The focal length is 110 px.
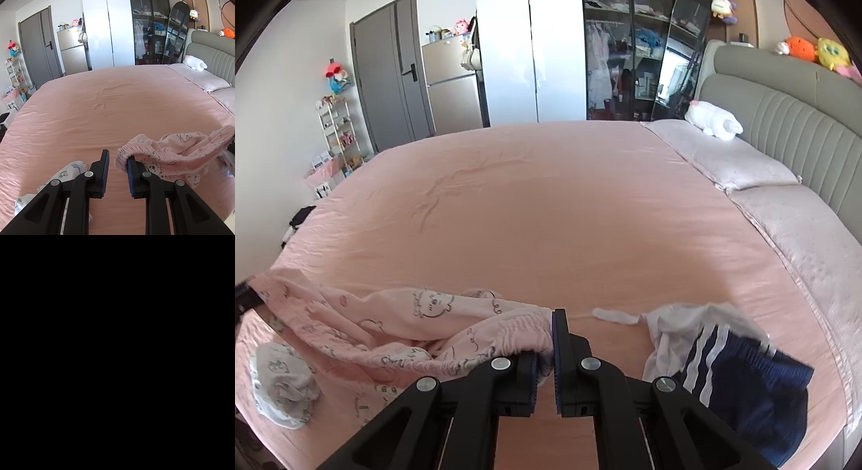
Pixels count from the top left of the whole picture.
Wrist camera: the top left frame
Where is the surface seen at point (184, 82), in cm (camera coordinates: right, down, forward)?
(57.0, -30.3, 79.1)

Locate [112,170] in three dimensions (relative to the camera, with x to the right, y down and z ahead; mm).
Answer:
(-17, 159, 309)

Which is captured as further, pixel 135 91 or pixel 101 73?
pixel 101 73

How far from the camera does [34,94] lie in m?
0.877

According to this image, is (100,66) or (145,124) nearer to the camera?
(145,124)

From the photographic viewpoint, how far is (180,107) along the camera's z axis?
53.3cm

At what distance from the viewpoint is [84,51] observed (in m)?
1.671

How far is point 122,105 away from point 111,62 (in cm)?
157.2

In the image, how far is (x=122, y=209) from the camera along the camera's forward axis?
21.5 cm

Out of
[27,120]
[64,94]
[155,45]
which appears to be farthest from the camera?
[155,45]

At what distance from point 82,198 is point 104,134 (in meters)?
0.380

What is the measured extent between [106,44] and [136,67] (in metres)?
0.939

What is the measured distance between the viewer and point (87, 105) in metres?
0.594

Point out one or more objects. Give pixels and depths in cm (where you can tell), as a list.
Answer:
- pink bed [109, 108]: 55.6 cm
- pink printed garment [178, 150]

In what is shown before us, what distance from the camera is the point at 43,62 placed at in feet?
6.398

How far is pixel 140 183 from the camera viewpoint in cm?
7.0

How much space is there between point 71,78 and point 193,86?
1.144 metres

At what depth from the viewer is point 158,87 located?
0.716 m
